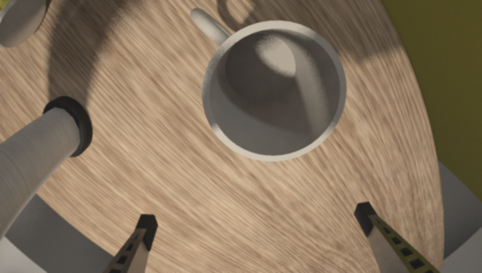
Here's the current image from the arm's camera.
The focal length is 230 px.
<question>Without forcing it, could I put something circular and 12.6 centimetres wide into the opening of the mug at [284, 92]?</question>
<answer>no</answer>
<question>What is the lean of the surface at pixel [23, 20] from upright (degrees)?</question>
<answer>0</answer>
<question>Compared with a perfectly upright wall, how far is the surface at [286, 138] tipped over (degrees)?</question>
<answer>1</answer>
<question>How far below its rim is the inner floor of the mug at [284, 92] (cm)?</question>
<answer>10.7</answer>
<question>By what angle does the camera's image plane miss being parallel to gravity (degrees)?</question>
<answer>63</answer>
